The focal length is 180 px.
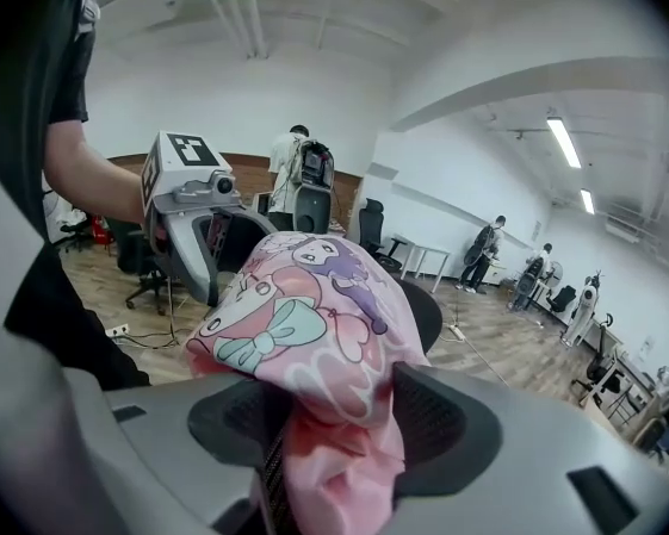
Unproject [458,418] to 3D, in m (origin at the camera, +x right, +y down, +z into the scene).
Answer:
(0.042, 0.051, 0.042)

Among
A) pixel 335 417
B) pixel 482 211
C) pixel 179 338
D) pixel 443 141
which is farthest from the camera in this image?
pixel 482 211

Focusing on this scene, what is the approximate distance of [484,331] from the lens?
2.035 meters

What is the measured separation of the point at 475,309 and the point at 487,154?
276.0cm

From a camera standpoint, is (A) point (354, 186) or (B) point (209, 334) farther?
(A) point (354, 186)

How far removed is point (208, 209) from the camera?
159 mm

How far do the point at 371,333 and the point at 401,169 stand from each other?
2.790m

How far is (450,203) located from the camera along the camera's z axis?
261.6 cm

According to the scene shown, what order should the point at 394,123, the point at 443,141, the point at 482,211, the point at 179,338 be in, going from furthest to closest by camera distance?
the point at 482,211 → the point at 443,141 → the point at 394,123 → the point at 179,338

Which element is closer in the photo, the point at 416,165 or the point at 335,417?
the point at 335,417

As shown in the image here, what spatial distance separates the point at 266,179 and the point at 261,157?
0.963 ft

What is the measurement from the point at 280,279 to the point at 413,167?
9.491ft

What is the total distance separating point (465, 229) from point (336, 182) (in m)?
2.521

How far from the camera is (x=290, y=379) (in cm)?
6.8

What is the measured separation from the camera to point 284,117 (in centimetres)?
186.2

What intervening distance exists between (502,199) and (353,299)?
14.584 feet

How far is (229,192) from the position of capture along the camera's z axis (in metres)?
0.180

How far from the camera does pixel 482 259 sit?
10.235ft

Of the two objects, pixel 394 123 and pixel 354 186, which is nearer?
pixel 394 123

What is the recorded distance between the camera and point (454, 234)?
2.919 metres

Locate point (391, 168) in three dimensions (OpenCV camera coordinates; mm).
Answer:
(776, -1369, 2247)

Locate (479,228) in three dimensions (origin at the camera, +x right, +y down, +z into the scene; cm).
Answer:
(285.8, -80.5, 293.2)

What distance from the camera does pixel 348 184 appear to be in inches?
94.63
